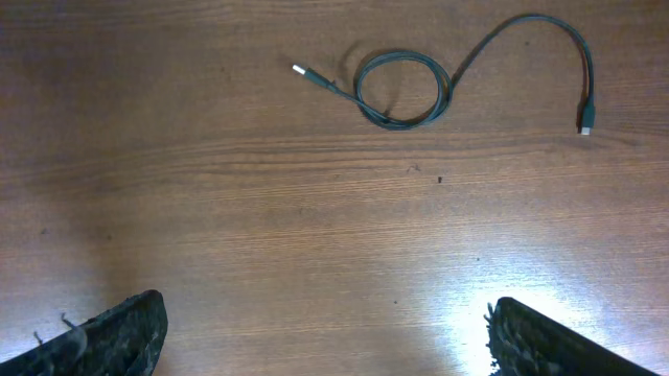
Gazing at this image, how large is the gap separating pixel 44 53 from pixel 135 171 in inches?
6.21

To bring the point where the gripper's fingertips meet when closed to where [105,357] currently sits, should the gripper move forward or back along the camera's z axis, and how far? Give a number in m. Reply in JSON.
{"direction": "back", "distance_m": 0.024}

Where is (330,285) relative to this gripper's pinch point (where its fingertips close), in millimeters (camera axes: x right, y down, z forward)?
(-1, 70, 268)

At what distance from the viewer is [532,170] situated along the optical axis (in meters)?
0.37

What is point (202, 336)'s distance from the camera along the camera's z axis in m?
0.36

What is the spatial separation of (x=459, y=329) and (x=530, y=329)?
0.33 metres

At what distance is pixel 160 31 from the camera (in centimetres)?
35.9

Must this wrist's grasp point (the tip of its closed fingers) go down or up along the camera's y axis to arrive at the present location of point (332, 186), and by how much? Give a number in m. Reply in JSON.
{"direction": "up", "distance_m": 0.036}

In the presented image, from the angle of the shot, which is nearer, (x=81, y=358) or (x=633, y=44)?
(x=81, y=358)

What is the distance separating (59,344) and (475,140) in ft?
1.23

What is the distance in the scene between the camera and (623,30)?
367mm

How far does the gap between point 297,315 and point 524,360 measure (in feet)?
1.01

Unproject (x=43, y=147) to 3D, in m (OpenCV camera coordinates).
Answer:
(-0.306, -0.043, 0.357)

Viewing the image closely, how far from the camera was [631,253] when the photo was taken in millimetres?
368

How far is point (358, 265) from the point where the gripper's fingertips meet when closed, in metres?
0.27

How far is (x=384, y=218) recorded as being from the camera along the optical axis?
36.3 cm

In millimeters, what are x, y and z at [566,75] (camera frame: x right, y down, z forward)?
(255, -122, 366)

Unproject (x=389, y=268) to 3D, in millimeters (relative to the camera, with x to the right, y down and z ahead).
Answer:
(62, 87, 364)

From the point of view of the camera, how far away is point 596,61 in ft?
1.20

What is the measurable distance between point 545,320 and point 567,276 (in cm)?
36.5

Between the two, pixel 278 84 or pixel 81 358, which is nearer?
pixel 81 358

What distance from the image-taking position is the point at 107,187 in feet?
1.18

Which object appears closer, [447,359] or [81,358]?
[81,358]

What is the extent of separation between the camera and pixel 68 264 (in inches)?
14.07

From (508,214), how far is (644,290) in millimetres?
173
